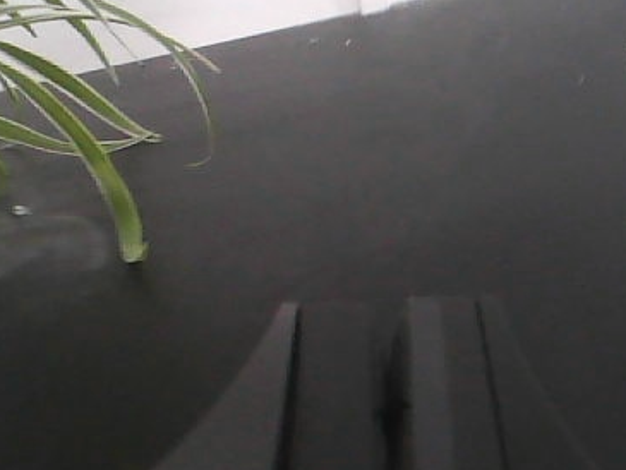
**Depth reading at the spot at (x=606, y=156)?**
approx. 47.5cm

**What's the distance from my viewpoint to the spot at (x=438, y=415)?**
approx. 9.2cm

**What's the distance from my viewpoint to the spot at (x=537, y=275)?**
approx. 39.7cm

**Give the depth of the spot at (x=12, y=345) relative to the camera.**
approx. 44.4cm

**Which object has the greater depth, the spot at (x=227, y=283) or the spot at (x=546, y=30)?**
the spot at (x=546, y=30)

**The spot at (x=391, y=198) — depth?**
approx. 48.9cm

